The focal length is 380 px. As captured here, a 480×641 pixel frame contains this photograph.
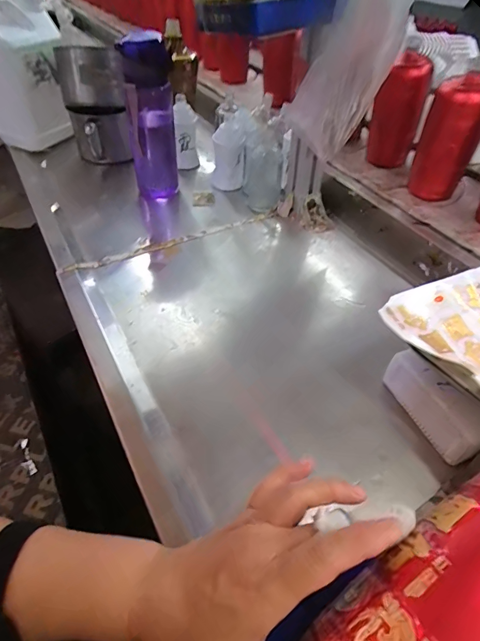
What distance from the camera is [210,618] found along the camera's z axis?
20.7 cm

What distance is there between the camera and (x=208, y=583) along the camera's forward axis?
0.707 feet

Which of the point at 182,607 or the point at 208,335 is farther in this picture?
the point at 208,335

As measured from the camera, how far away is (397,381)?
390mm

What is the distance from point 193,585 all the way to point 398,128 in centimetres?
71.7

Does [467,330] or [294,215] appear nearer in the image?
[467,330]

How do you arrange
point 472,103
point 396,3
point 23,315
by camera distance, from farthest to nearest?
point 23,315, point 472,103, point 396,3

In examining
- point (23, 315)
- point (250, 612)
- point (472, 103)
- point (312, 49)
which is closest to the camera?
point (250, 612)

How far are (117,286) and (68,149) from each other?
15.49 inches

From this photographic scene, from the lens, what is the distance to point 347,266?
0.559 metres

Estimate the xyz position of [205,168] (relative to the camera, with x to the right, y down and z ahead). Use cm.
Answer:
(-7.1, -30.9, 77.5)

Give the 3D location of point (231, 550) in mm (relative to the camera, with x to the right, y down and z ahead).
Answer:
(-5, 136, 227)

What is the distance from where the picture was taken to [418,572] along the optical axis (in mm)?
196

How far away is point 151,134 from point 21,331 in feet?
1.619

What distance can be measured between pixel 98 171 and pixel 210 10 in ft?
1.441

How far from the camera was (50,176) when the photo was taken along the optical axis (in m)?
0.754

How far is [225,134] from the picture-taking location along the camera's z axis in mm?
644

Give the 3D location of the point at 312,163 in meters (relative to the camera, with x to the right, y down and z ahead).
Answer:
(0.110, -0.238, 0.581)

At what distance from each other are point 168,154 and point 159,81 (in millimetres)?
99

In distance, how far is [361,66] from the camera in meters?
0.421

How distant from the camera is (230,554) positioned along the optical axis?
0.735ft

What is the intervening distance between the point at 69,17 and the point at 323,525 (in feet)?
5.896

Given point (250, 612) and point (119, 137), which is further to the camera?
point (119, 137)
